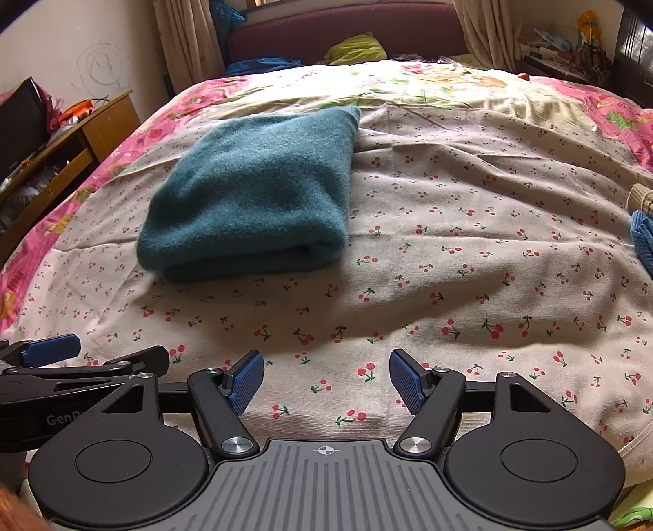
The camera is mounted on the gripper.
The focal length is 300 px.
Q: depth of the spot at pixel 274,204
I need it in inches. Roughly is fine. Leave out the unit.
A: 11
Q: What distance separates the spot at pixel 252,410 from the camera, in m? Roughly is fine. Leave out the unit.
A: 0.19
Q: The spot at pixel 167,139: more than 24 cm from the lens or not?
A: yes
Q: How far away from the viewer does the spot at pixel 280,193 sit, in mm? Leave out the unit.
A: 271
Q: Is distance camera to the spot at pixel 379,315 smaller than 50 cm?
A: yes
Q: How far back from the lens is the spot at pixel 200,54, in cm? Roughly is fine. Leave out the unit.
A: 159
